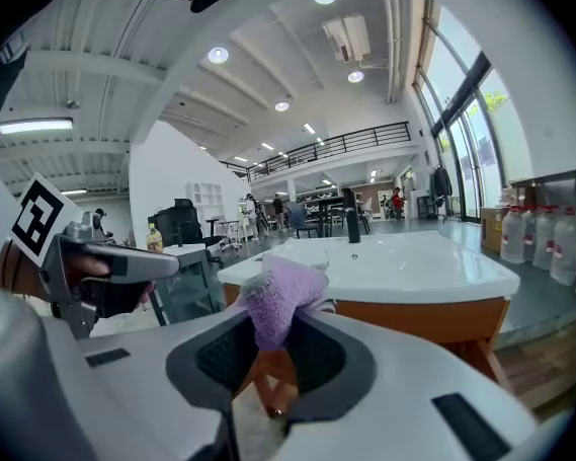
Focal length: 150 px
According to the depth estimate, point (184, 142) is 3.37 m from the camera.
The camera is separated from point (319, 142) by 6.02 m.
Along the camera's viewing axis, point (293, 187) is 6.68 m out.
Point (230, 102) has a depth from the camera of 5.30 m.
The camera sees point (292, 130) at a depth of 6.86 m.
